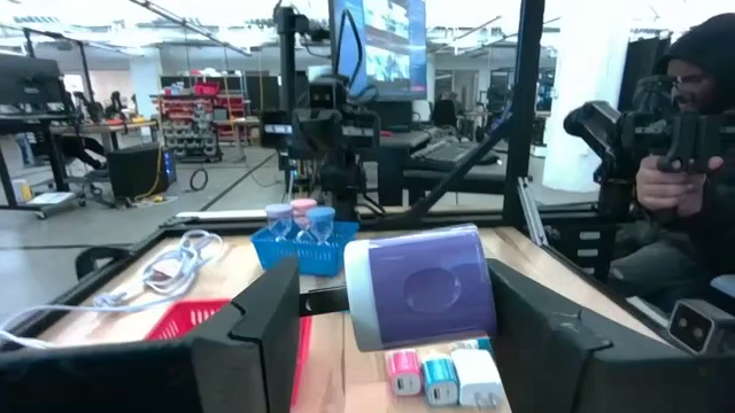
<question>For this image, determine the depth of pixel [325, 109].
1. 0.28 m 2. 0.57 m 3. 1.16 m 4. 0.14 m</question>
<answer>2. 0.57 m</answer>
<question>Work out how far pixel [59, 224] is from the camera's viewpoint.
1. 3.32 m 2. 2.24 m</question>
<answer>1. 3.32 m</answer>
<question>How much is the distance from the purple block at [426, 285] to pixel [473, 31]?
1. 10.83 m 2. 5.06 m</question>
<answer>2. 5.06 m</answer>
<question>How far back from the lens is the purple block at [426, 285]?
1. 0.04 m 2. 0.09 m</question>
<answer>2. 0.09 m</answer>
